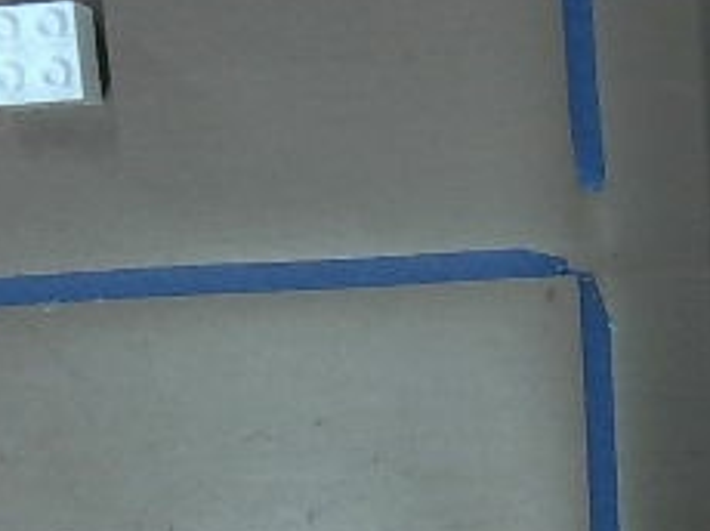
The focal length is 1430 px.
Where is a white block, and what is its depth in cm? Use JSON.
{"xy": [41, 57], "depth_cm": 46.5}
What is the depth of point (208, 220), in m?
0.49
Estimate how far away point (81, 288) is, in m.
0.49
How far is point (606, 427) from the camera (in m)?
0.49
